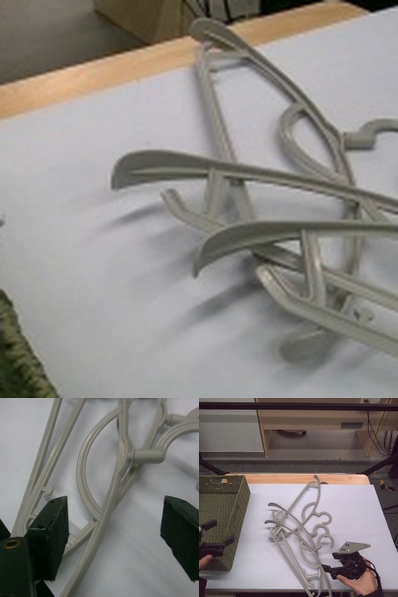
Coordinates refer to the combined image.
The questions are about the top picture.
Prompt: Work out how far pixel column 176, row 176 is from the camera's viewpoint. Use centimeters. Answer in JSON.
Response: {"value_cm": 39.0}

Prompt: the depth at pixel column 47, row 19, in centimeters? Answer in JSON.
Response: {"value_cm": 206.9}

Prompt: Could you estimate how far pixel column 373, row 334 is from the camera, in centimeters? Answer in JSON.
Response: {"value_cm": 30.0}

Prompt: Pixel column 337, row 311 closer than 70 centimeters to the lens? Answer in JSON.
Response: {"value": true}

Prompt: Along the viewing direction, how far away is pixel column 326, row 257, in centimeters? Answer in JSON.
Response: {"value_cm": 36.5}

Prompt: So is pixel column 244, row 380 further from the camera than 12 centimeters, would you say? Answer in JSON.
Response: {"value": true}

